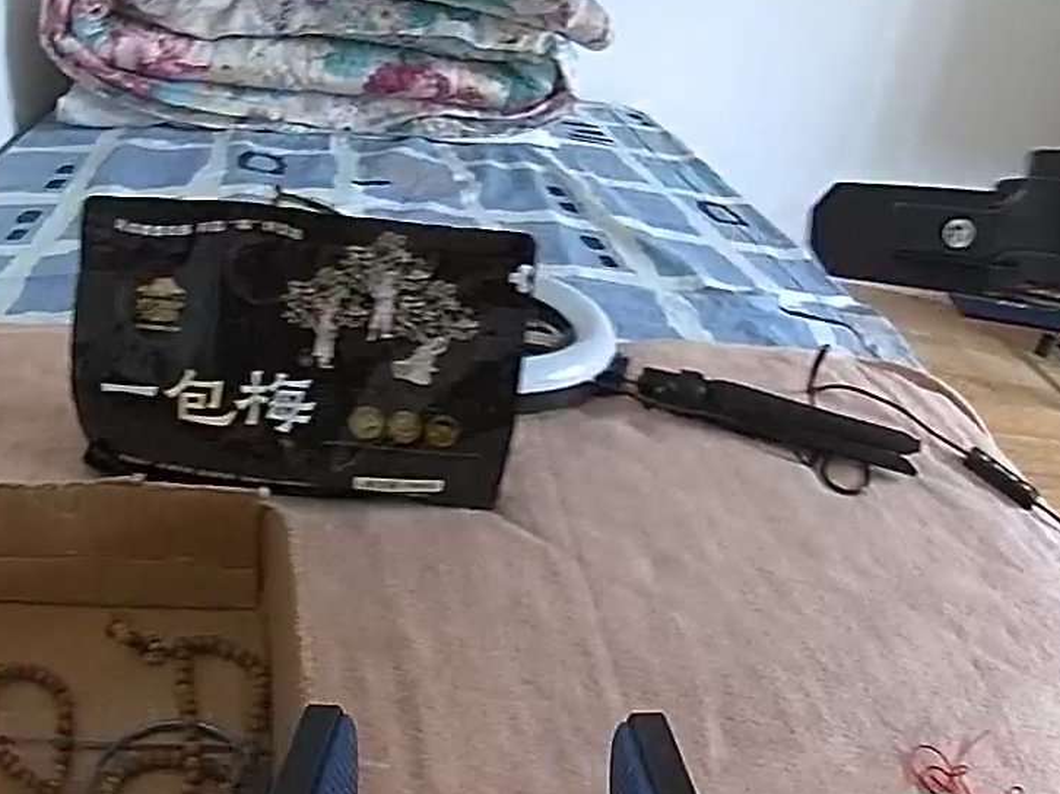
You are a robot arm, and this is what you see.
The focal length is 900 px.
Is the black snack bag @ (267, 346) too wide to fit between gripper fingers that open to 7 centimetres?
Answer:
yes
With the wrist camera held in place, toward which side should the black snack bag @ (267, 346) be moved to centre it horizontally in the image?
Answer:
right
